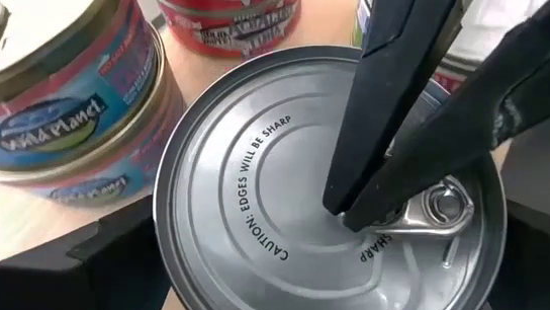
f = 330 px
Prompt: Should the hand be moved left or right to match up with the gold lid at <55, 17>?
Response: left

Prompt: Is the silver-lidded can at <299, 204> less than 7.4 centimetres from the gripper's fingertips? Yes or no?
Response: yes

